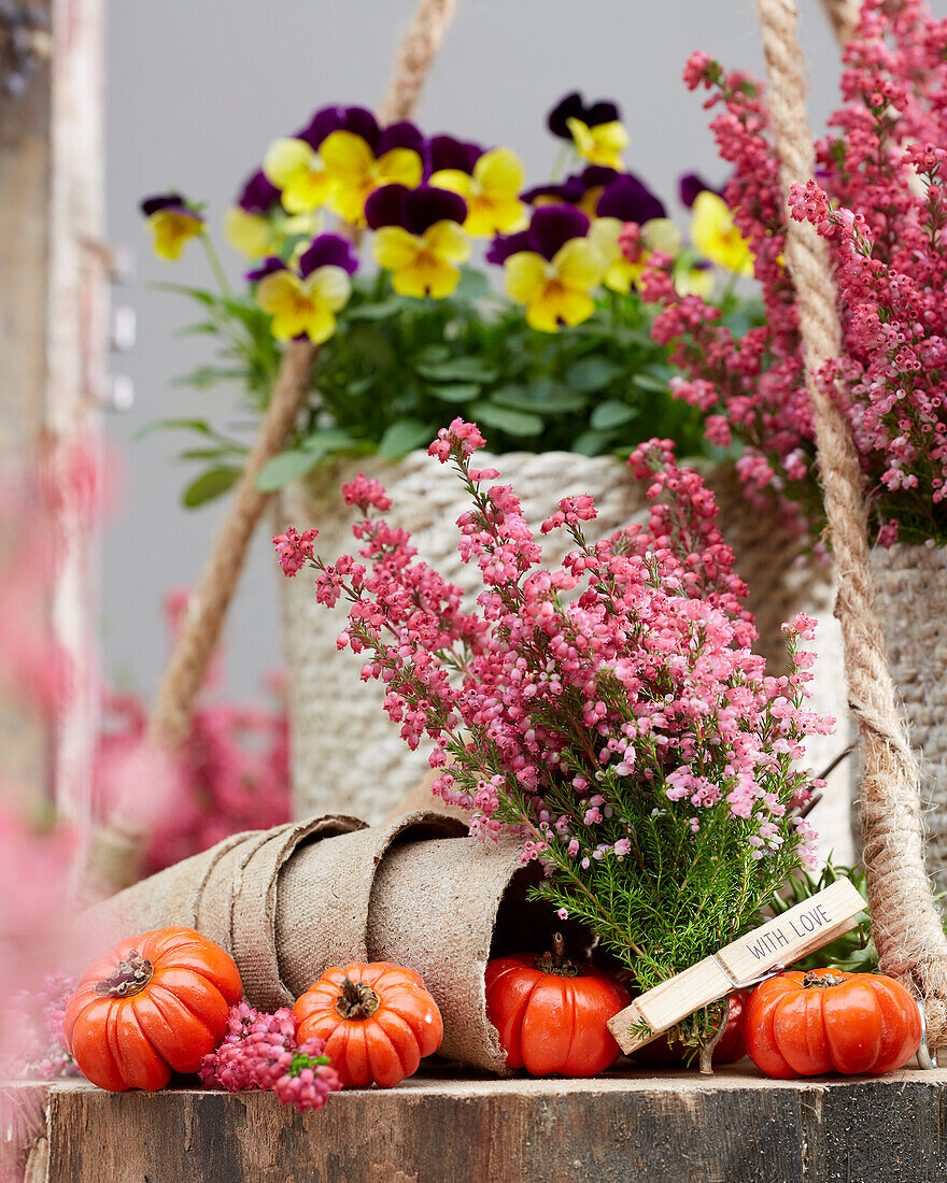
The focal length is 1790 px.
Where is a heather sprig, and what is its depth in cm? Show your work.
Pixel: (594, 702)
Endpoints: (367, 481), (765, 897)
Span in pixels = √((765 − 367)² + (897 − 481)²) = 576 px
Real span ≈ 15.3 cm
Depth = focal length × real span ÷ span in pixels = 1790 × 15.3 ÷ 576 = 47.5 cm
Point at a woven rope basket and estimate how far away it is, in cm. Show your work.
Pixel: (433, 509)
Endpoints: (285, 651), (825, 570)
Span in pixels = √((825 − 285)² + (651 − 570)²) = 546 px
Real span ≈ 20.6 cm
Depth = focal length × real span ÷ span in pixels = 1790 × 20.6 ÷ 546 = 67.5 cm
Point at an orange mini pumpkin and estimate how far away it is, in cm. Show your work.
Pixel: (151, 1009)
Endpoints: (78, 1064), (226, 953)
Span in pixels = √((226 − 78)² + (1064 − 953)²) = 185 px
Real span ≈ 4.8 cm
Depth = focal length × real span ÷ span in pixels = 1790 × 4.8 ÷ 185 = 46.4 cm
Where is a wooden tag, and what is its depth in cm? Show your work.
Pixel: (738, 965)
Endpoints: (616, 1036), (860, 894)
Span in pixels = √((860 − 616)² + (1036 − 894)²) = 282 px
Real span ≈ 7.4 cm
Depth = focal length × real span ÷ span in pixels = 1790 × 7.4 ÷ 282 = 47.0 cm
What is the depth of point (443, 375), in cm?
67.6
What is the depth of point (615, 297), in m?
0.717
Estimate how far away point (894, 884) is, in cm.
49.5
